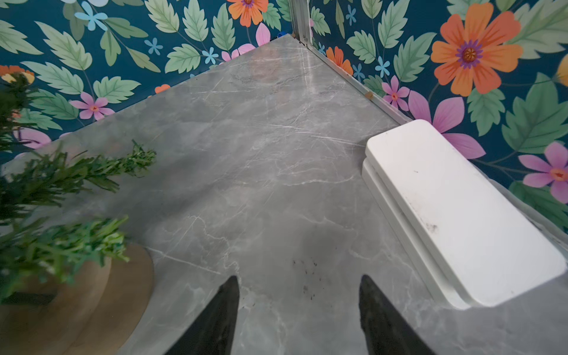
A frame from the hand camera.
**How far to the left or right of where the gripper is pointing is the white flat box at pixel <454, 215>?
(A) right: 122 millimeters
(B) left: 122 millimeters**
A

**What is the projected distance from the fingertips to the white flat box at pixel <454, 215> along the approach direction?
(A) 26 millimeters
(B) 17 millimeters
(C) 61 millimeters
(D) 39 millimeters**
C

